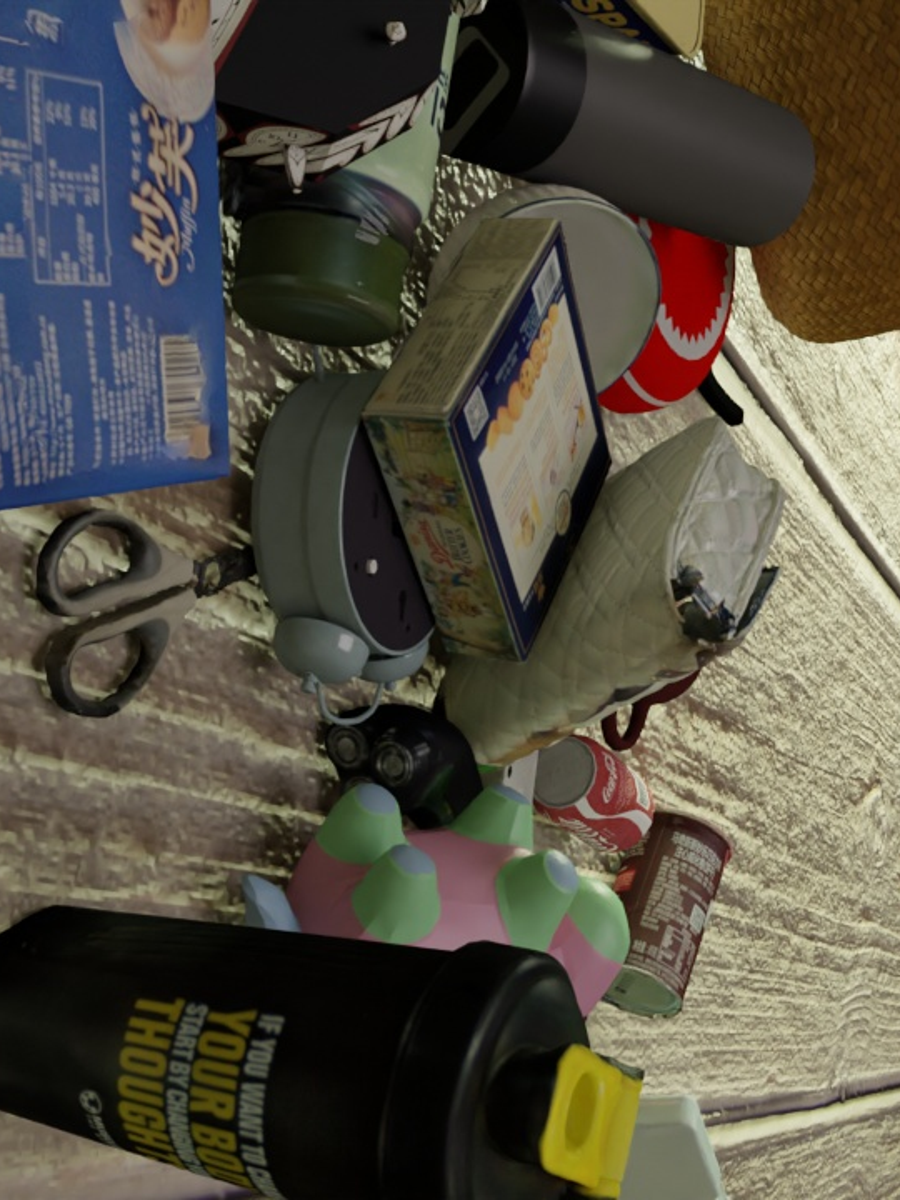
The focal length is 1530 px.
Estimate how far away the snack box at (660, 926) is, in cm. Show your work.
Edges: (690, 815), (626, 1012)
Actual span ≈ 13.7 cm
Apparent span = √((690 - 626)² + (1012 - 815)²) = 207 px
Depth = focal length · actual span / apparent span = 1530 · 13.7 / 207 = 101.3 cm
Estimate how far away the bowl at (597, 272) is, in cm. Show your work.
Edges: (454, 227), (649, 336)
Actual span ≈ 11.1 cm
Apparent span = √((649 - 454)² + (336 - 227)²) = 223 px
Depth = focal length · actual span / apparent span = 1530 · 11.1 / 223 = 76.2 cm
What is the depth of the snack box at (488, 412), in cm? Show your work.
Edges: (446, 274), (527, 655)
Actual span ≈ 17.5 cm
Apparent span = √((527 - 446)² + (655 - 274)²) = 390 px
Depth = focal length · actual span / apparent span = 1530 · 17.5 / 390 = 68.7 cm
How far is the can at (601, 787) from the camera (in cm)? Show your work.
Edges: (536, 759), (650, 824)
Actual span ≈ 7.9 cm
Apparent span = √((650 - 536)² + (824 - 759)²) = 131 px
Depth = focal length · actual span / apparent span = 1530 · 7.9 / 131 = 92.3 cm
